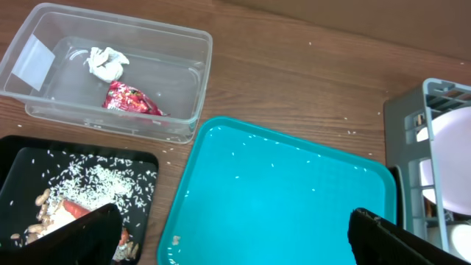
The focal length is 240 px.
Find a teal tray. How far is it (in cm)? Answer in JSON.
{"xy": [294, 192], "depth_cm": 45.9}
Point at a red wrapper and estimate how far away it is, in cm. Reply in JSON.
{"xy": [131, 99], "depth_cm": 46.1}
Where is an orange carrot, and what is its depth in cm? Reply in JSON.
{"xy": [74, 210], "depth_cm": 38.8}
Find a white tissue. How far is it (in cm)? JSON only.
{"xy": [105, 62], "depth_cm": 47.0}
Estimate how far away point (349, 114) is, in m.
0.540
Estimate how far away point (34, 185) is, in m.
0.406
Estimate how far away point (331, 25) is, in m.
0.618
